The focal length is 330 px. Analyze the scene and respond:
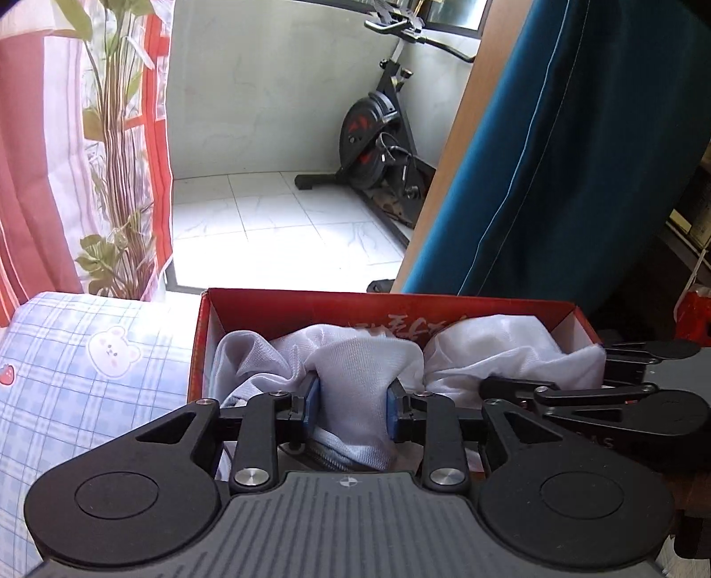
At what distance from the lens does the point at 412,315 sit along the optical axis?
0.216 meters

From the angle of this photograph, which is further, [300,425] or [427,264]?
[427,264]

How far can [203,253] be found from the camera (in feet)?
3.732

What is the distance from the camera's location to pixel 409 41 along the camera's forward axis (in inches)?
41.88

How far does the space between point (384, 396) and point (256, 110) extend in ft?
5.726

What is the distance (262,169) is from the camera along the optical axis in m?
1.708

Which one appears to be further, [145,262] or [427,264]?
[145,262]

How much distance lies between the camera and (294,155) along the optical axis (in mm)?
1731

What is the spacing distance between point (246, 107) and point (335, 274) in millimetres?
1027

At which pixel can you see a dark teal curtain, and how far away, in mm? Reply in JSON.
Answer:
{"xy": [577, 156], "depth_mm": 255}

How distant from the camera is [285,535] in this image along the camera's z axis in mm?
44

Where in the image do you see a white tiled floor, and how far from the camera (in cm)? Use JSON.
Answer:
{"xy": [284, 213], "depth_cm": 144.2}

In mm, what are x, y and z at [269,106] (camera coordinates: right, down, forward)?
(-413, -998, 1473)

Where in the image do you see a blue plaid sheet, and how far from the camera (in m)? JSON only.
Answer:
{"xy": [89, 355], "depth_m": 0.248}

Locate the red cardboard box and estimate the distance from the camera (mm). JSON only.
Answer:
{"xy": [338, 306], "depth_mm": 199}

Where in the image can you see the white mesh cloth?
(369, 355)

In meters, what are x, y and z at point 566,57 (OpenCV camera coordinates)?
(0.188, -0.211, 0.182)

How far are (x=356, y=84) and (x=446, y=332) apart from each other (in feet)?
5.804

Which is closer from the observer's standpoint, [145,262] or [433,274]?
[433,274]

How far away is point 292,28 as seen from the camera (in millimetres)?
1206

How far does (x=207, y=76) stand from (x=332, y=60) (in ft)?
2.105

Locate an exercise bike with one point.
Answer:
(382,133)

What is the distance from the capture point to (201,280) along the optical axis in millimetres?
1032
